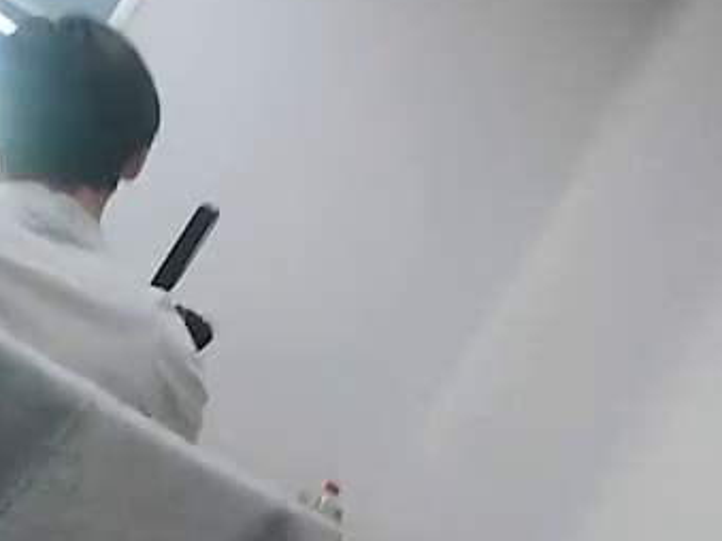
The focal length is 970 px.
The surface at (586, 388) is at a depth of 1.82 m.
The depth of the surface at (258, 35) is 2.15 m.
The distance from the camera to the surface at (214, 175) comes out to 2.09 m.
